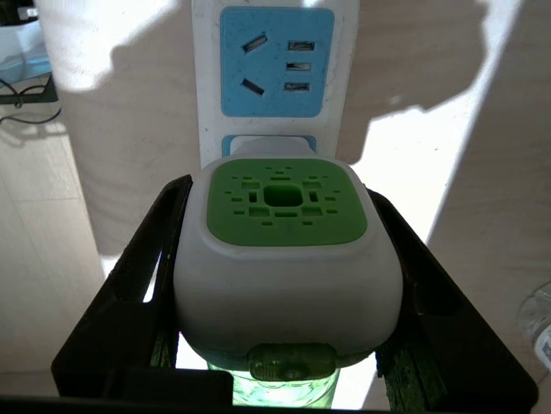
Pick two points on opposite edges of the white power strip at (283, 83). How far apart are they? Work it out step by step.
Actual size: about 5.1 cm
Edges: (196, 83), (346, 83)
Size in the image = 346 - 196 = 150 px
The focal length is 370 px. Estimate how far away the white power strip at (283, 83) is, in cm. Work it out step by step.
Depth = focal length * actual size / size in the image = 370 * 5.1 / 150 = 12.6 cm
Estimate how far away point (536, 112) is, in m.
0.18
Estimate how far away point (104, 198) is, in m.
0.21
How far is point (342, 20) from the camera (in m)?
0.12
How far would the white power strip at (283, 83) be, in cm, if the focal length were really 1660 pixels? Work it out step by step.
Depth = focal length * actual size / size in the image = 1660 * 5.1 / 150 = 56.4 cm
